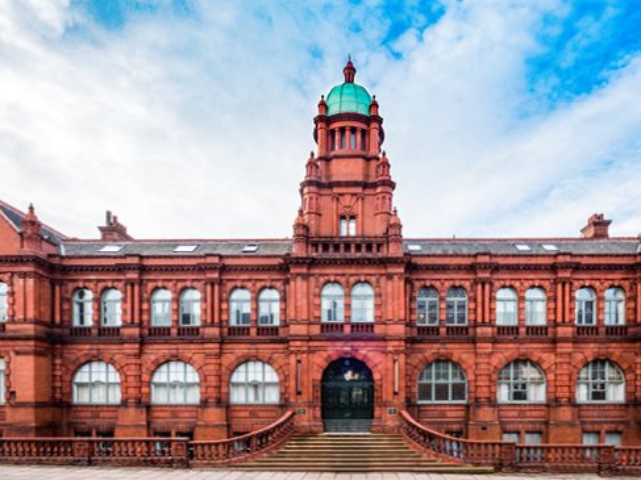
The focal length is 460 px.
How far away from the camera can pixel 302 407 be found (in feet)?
87.1

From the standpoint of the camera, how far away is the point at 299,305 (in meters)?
27.2

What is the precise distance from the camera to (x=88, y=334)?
29.7m

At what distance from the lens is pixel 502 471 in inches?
820

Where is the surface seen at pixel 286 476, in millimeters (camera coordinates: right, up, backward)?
(-1468, -10546, -20819)

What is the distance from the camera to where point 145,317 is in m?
29.4

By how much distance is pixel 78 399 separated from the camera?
2964cm

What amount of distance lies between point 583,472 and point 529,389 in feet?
23.1

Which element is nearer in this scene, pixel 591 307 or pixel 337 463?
pixel 337 463

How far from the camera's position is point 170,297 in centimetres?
2972

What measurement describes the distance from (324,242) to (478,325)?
1058cm

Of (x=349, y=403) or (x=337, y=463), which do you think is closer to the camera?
(x=337, y=463)

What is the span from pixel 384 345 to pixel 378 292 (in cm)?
307

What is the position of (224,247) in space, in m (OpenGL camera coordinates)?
(-6.39, -0.53, -31.89)

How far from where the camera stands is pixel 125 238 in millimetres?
36521

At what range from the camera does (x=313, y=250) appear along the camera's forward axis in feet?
91.3

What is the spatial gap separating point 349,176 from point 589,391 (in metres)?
19.8

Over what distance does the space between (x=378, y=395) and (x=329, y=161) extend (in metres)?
14.6

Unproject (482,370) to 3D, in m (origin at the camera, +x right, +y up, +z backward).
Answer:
(9.75, -7.84, -26.99)

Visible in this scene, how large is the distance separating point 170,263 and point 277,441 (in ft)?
40.9
